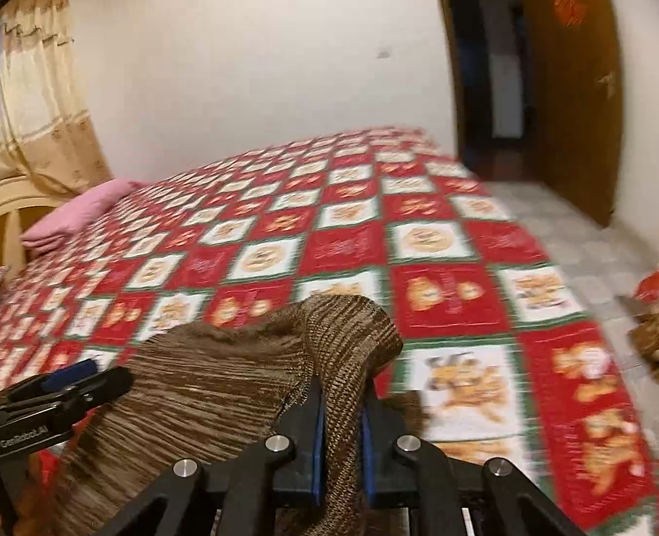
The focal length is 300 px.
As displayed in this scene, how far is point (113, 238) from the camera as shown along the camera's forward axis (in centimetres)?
67.0

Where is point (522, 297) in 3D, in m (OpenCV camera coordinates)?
(0.169, 0.021, 0.224)

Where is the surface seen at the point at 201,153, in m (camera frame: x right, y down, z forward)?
(-0.905, -0.839, 1.913)

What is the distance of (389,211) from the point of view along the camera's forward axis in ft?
1.292

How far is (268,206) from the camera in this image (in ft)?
1.702

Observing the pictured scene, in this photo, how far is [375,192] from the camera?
0.465 meters

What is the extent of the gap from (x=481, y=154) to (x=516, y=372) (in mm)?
3329

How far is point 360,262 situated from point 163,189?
1.056 meters

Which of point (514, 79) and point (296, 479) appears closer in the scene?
point (296, 479)

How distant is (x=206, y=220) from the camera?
53.0 cm

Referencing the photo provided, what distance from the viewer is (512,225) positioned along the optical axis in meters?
0.332

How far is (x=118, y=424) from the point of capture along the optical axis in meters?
0.131

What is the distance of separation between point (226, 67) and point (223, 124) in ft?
1.380

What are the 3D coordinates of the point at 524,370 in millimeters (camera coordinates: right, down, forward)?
(134, 66, 165)

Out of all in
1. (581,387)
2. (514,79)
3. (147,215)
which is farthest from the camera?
(514,79)

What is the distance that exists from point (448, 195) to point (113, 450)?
482 millimetres

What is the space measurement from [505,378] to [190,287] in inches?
13.49

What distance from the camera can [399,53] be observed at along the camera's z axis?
160.9 cm

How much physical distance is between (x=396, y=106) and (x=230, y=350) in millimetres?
2075

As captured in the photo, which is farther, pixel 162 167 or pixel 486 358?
pixel 162 167

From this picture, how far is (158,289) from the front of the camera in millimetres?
358

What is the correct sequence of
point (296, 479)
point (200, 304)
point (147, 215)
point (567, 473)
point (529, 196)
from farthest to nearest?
point (529, 196), point (147, 215), point (200, 304), point (567, 473), point (296, 479)

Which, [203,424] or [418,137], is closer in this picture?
[203,424]
